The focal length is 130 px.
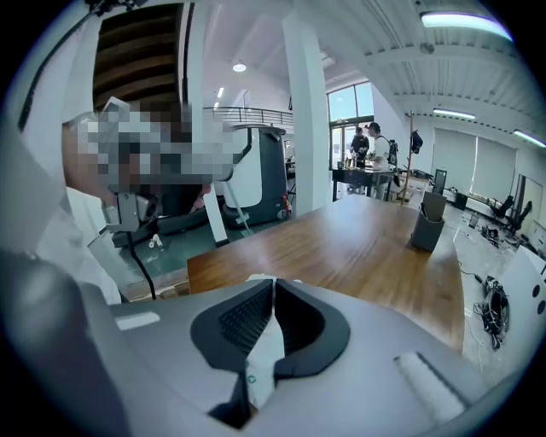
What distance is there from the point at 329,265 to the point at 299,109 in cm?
118.6

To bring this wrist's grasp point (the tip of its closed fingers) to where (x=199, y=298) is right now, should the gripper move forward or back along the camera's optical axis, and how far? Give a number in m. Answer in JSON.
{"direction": "back", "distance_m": 0.036}

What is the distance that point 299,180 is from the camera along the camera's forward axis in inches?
46.42

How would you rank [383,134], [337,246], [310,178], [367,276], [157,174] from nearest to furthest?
1. [157,174]
2. [367,276]
3. [337,246]
4. [310,178]
5. [383,134]

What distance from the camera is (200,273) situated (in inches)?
11.17

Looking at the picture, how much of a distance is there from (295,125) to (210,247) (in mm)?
1337

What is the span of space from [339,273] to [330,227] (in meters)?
0.211

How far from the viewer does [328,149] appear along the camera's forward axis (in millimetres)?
1008

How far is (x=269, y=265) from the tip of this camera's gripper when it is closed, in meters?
0.207

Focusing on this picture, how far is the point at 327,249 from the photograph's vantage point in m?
0.335

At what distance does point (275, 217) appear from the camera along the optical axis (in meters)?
1.437

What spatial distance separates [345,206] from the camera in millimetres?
605

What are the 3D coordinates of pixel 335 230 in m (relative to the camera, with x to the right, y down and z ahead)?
(0.209, 0.050, 0.415)

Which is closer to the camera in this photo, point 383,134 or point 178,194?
point 178,194

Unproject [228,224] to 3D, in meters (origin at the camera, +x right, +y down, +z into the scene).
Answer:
(-0.509, 0.095, 1.365)

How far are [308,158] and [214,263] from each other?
39.98 inches

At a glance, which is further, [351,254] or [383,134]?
[383,134]

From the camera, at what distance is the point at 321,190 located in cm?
111.1

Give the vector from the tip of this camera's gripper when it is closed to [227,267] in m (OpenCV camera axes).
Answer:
(-0.112, 0.077, 0.196)

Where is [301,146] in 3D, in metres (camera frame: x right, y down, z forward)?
(0.232, -0.602, 1.019)

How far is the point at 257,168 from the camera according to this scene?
121.2 cm

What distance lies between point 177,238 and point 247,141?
4.206 ft

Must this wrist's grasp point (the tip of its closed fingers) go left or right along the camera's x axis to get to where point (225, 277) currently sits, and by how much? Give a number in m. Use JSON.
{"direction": "left", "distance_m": 0.107}

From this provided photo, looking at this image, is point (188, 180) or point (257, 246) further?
point (257, 246)

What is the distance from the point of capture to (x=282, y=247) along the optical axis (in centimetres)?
36.2

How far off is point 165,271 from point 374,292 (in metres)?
1.273

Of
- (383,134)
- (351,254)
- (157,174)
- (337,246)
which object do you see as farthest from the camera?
(383,134)
